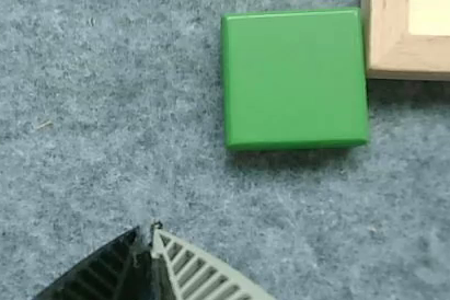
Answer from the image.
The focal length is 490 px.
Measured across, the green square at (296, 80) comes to 35 mm.
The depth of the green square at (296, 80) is 124 mm.
